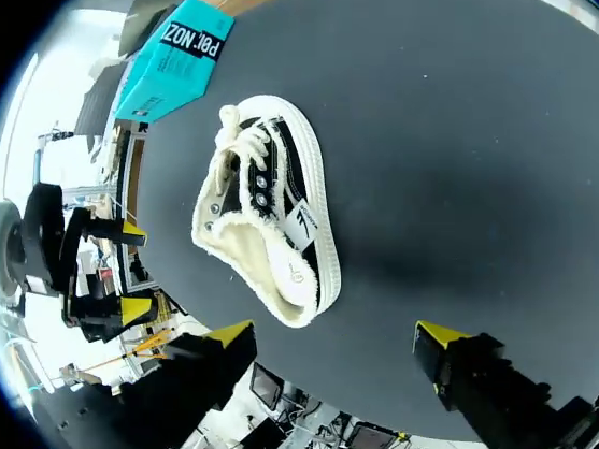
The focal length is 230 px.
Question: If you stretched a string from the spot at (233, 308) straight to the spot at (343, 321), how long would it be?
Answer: Approximately 18.7 centimeters

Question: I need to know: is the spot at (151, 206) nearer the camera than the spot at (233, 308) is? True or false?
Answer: False

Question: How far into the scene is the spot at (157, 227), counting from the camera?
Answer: Approximately 49.7 centimeters

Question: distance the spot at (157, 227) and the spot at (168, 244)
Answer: Approximately 8.1 centimeters

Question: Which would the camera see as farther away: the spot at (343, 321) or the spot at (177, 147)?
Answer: The spot at (177, 147)

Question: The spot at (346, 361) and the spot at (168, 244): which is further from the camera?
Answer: The spot at (168, 244)

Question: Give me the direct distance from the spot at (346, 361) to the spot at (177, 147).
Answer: Approximately 50.8 centimeters

